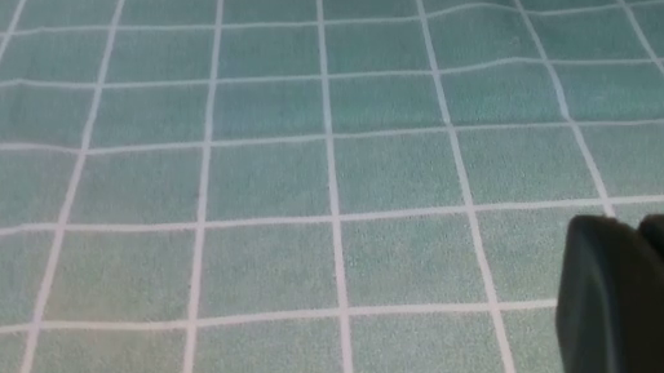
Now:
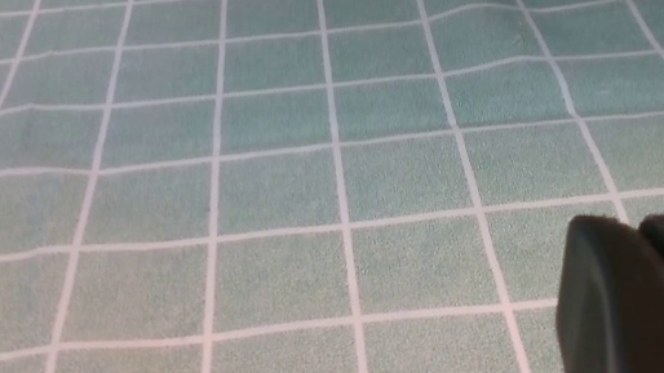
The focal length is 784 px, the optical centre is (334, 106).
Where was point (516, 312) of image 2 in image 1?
[503, 312]
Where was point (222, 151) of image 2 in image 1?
[214, 137]
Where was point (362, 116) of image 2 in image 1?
[356, 109]
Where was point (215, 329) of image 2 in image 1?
[199, 315]
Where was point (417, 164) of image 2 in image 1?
[410, 160]
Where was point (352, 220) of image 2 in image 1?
[342, 212]
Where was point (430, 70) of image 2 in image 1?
[427, 67]
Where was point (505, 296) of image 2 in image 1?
[493, 295]
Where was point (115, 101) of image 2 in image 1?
[107, 81]
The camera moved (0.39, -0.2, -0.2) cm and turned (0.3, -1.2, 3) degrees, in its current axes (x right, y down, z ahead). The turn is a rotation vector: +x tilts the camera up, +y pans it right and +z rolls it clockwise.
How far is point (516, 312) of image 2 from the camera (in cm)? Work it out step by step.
In image 1: (503, 312)
Lens distortion: small
With the camera's turn undone = (503, 312) rotated by (-0.3, 1.2, -3) degrees = (531, 308)
Shift in x = 531 - 516 = 15 px
Pixels from centre = 531 - 334 = 197 px
Depth = (focal length · move right - pixels from centre · move ahead) / shift = (784 · 0.39 - 197 · (-0.2)) / 15 = (305.76 - (-39.4)) / 15 = 345.16 / 15 = 23.0 cm
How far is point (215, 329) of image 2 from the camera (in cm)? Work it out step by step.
In image 1: (199, 315)
Lens distortion: small
With the camera's turn undone = (199, 315) rotated by (-0.3, 1.2, -3) degrees = (227, 325)
Shift in x = 227 - 215 = 12 px
Pixels from centre = 227 - 334 = -107 px
Depth = (focal length · move right - pixels from centre · move ahead) / shift = (784 · 0.39 - (-107) · (-0.2)) / 12 = (305.76 - 21.4) / 12 = 284.36 / 12 = 23.7 cm
